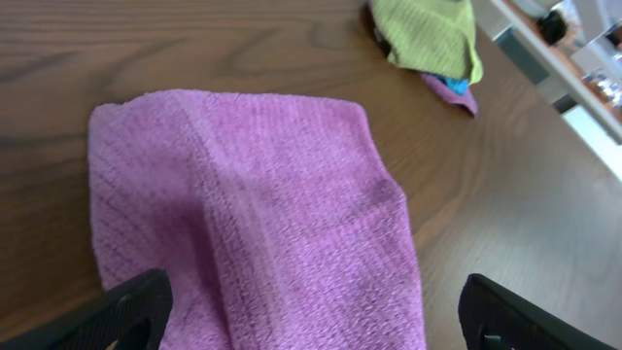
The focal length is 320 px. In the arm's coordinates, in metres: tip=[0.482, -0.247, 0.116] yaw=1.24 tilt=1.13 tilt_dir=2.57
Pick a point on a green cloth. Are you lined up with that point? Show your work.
Green cloth: at (426, 27)
Spot straight below the gripper: (227, 331)
Error right in the image ≈ 0.185 m
Error up in the image ≈ 0.367 m
Image right, in the arm's axes = (cos(yaw), sin(yaw)) = (cos(1.24), sin(1.24)) = (0.325, 0.946)
Image up, in the arm's axes = (-sin(yaw), cos(yaw)) = (-0.946, 0.325)
Move = error right · image right + error up · image up = 0.185 · (0.325, 0.946) + 0.367 · (-0.946, 0.325) = (-0.287, 0.294) m
New position = tip + move = (0.482, -0.247) + (-0.287, 0.294) = (0.195, 0.047) m
Length of the move = √((-0.287)² + 0.294²) = 0.411 m
Lined up (within 0.02 m)? 0.411 ≥ 0.02, so no
